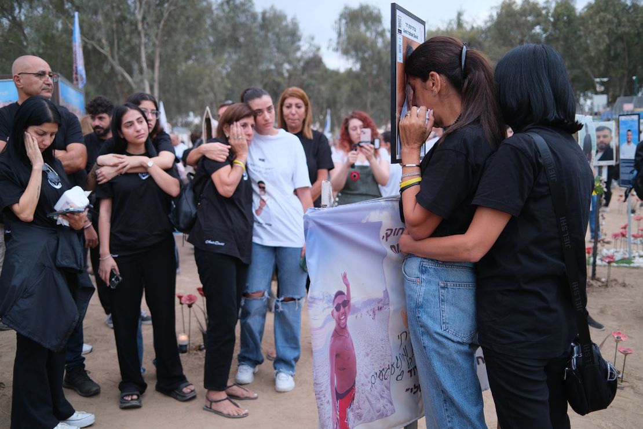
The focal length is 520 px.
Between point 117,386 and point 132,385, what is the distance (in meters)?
0.43

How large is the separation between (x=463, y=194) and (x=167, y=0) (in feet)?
104

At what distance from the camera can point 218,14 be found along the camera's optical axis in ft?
135

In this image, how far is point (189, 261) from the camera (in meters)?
9.36

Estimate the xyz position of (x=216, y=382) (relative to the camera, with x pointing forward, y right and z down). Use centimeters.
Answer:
(376, -76, 121)

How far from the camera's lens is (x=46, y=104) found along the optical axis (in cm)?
320

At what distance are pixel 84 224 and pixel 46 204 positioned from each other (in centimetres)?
36

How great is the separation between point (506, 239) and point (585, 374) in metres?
0.60

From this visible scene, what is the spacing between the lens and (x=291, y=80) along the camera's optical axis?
46.1m

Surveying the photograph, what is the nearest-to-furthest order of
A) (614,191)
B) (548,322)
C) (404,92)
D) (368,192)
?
(548,322) → (404,92) → (368,192) → (614,191)

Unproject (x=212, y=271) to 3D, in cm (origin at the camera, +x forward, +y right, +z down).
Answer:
(367, -77, 40)

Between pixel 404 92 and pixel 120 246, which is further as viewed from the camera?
pixel 120 246

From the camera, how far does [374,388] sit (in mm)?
2461

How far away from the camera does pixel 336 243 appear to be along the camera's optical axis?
244 centimetres

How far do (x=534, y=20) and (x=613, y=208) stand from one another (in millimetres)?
27142

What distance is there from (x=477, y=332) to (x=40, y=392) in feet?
8.53

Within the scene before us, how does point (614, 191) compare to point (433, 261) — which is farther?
point (614, 191)

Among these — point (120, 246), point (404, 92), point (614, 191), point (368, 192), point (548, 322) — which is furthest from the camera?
point (614, 191)

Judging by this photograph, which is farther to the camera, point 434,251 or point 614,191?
point 614,191

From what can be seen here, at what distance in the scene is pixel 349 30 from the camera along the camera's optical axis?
48.5 metres

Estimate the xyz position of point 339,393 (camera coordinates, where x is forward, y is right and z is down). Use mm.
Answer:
(2389, 81, 821)

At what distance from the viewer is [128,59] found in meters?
30.5

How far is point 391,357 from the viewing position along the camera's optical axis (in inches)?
97.8
